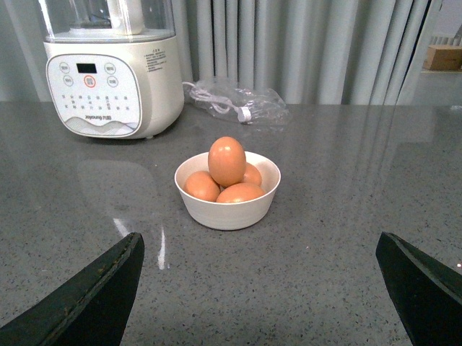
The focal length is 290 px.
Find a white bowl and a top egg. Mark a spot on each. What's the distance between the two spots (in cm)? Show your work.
White bowl: pixel (227, 216), depth ≈ 28.9 cm
Top egg: pixel (227, 154), depth ≈ 30.2 cm
Difference across the image ≈ 6.3 cm
Depth difference = 30.2 − 28.9 = 1.3 cm
Straight-line distance = √(difference across the image² + depth difference²) = √(6.3² + 1.3²) = 6.4 cm
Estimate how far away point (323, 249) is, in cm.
28.5
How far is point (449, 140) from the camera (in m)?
0.517
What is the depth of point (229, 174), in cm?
30.4
